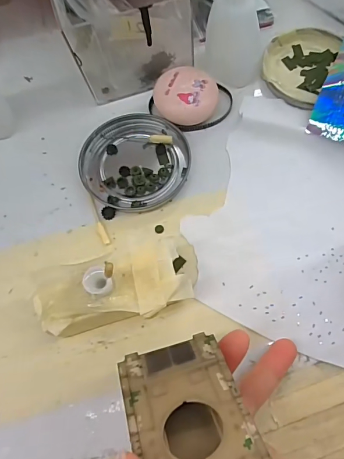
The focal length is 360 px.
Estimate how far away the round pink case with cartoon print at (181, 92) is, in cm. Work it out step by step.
Endpoints: (152, 96), (218, 96)
Actual span ≈ 5.1 cm
Apparent span = 218 − 152 = 66 px
Distance from the camera = focal length × actual span ÷ apparent span = 360 × 5.1 ÷ 66 = 27.8 cm
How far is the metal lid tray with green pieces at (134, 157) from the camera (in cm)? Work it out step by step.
Endpoints: (78, 161), (191, 161)
Actual span ≈ 8.4 cm
Apparent span = 191 − 78 = 113 px
Distance from the camera = focal length × actual span ÷ apparent span = 360 × 8.4 ÷ 113 = 26.8 cm
